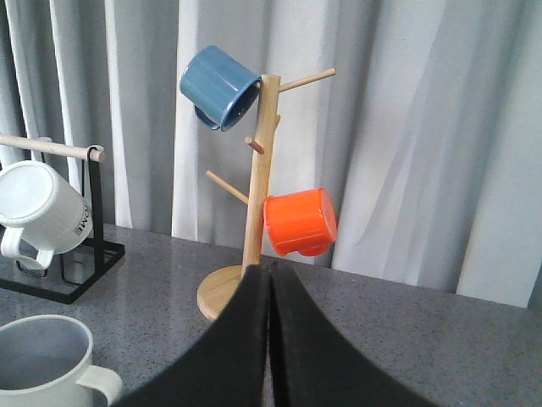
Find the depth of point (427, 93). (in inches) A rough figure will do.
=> About 20 in.
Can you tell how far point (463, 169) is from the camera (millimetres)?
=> Its depth is about 577 mm.
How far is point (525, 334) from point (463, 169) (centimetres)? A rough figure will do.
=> roughly 23 cm
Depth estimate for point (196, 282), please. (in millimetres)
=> Estimated at 580 mm.
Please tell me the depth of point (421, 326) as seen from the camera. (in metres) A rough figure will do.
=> Looks like 0.54 m.
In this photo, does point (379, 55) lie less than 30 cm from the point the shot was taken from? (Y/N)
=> N
